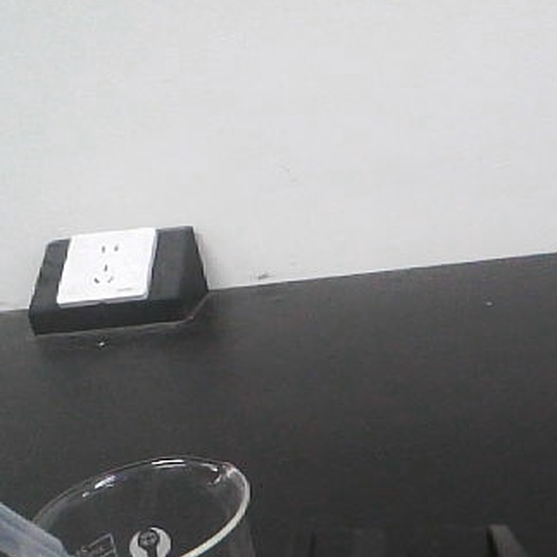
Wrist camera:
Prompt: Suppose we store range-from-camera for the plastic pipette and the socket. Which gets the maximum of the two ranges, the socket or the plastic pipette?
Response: The socket.

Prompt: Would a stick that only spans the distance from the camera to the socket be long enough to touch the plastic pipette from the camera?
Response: Yes.

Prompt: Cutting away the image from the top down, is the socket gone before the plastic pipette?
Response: Yes.

